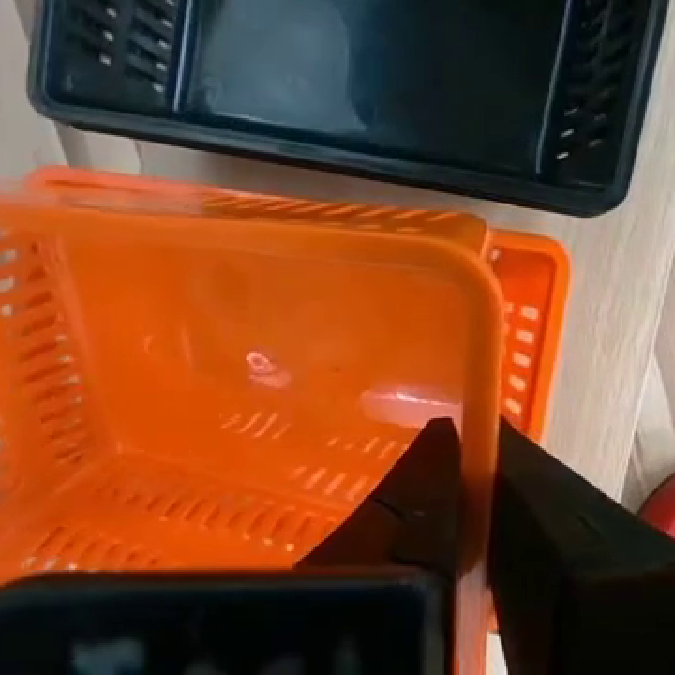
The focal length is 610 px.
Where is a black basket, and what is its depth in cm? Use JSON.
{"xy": [471, 96], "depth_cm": 21.0}
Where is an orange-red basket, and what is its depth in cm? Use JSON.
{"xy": [143, 362], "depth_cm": 18.1}
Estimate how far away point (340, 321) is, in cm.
16.1
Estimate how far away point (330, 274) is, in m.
0.156
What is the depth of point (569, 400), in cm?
22.8
